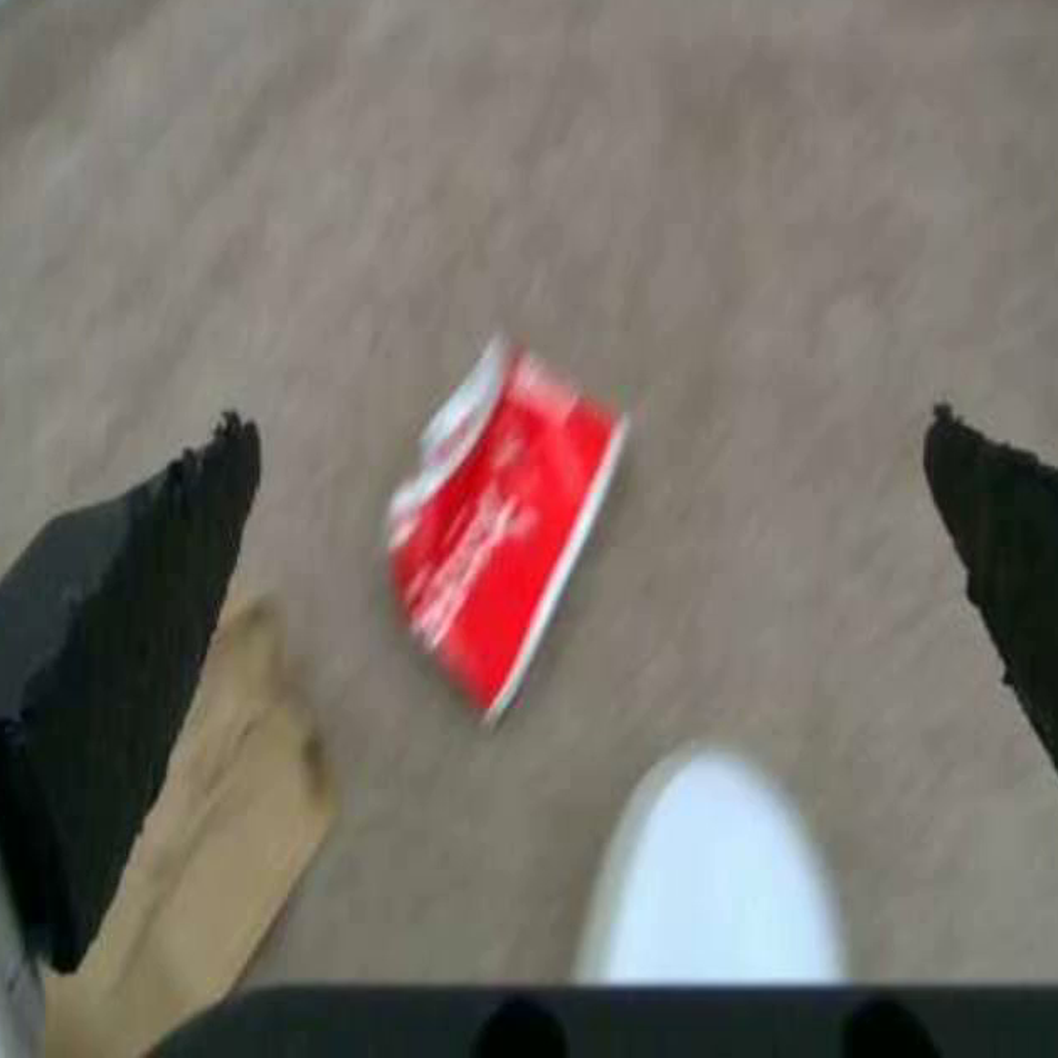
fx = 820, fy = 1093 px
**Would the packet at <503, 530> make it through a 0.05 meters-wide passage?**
No.

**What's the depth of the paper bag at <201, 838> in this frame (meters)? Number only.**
0.326

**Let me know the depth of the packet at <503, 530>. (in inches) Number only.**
16.5

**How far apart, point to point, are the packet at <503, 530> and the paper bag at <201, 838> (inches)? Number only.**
6.9

